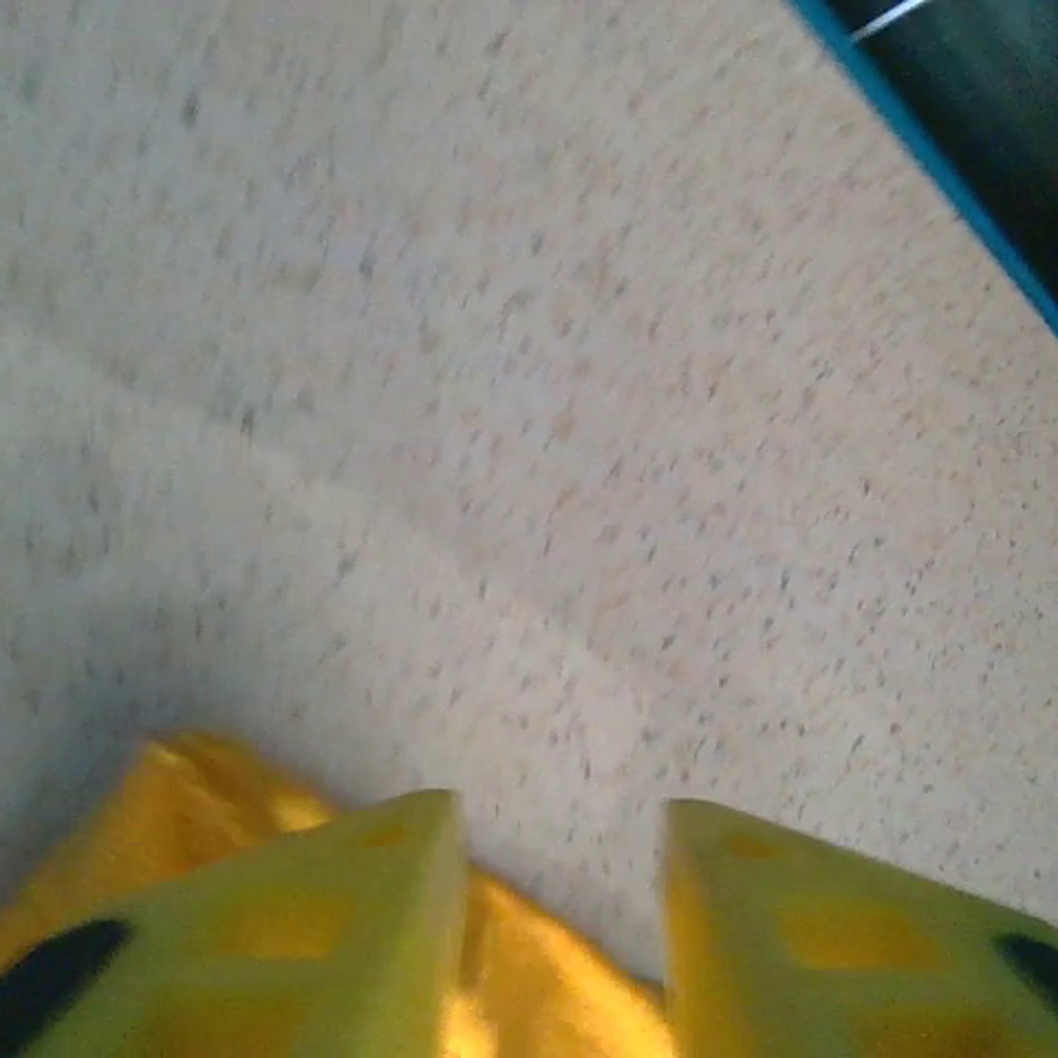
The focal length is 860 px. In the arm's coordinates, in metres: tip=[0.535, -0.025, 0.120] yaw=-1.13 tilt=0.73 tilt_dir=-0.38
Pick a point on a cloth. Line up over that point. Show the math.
Cloth: pixel (199, 799)
Spot straight below the gripper: (292, 690)
Offset right in the picture ≈ -0.020 m
Offset up in the picture ≈ -0.019 m
Picture right, in the arm's axes = (cos(yaw), sin(yaw)) = (cos(-1.13), sin(-1.13)) = (0.427, -0.904)
Picture up, in the arm's axes = (-sin(yaw), cos(yaw)) = (0.904, 0.427)
Move = offset right * picture right + offset up * picture up = -0.020 * (0.427, -0.904) + (-0.019) * (0.904, 0.427) = (-0.026, 0.010) m
Goal = tip + move = (0.535, -0.025) + (-0.026, 0.010) = (0.509, -0.015) m
Length of the move = sqrt((-0.026)^2 + 0.010^2) = 0.028 m
Already lined up (within 0.02 m)? 0.028 >= 0.02, so no
